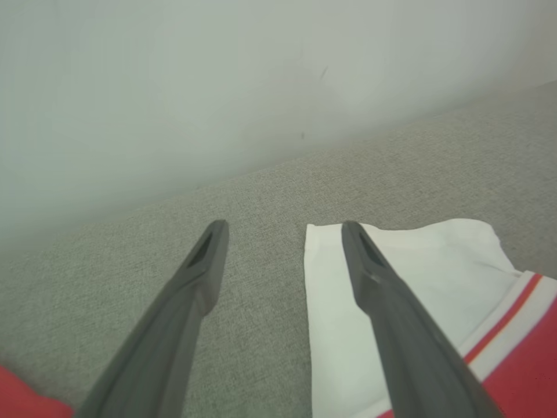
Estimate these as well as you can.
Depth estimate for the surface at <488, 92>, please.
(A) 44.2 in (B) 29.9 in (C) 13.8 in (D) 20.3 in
(D)
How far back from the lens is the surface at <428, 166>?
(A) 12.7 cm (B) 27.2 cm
(B)
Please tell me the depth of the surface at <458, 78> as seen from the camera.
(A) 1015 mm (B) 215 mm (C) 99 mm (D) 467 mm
(D)
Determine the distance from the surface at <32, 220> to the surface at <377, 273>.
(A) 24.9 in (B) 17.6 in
(B)
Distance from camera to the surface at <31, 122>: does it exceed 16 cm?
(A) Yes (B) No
(A)
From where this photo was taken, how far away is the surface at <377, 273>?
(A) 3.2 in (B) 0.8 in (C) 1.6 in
(A)
